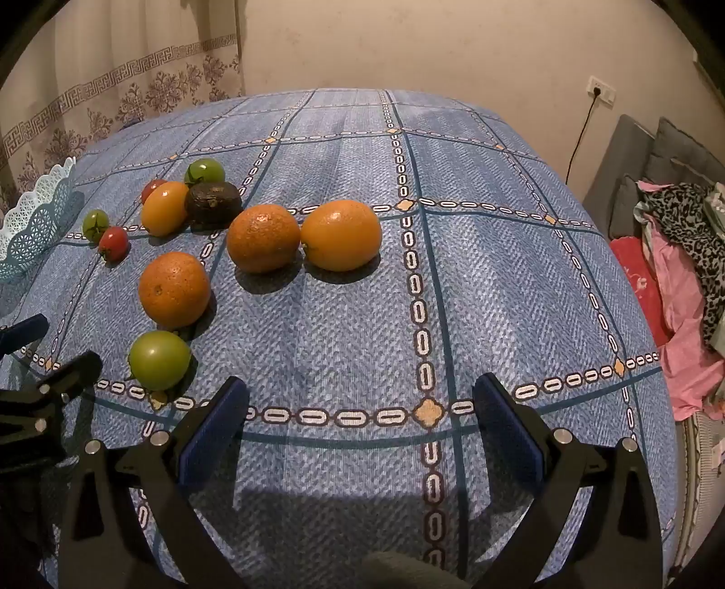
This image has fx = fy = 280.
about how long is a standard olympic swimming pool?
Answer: an olympic swimming pool is 50 meters long.
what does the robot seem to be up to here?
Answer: it seems to be getting ready to pick up or sort the produce on the table.
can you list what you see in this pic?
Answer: there are oranges, red and green tomatoes, a dark roundish fruit, a light blue basket, a patterned tablecloth, a curtain, a wall outlet with a cord, a pile of clothes and black gripper parts.
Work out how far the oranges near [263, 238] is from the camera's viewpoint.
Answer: approximately 4.9 inches
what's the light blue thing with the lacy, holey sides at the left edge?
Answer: a basket
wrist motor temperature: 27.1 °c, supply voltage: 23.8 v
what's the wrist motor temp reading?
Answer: 27.1 °c
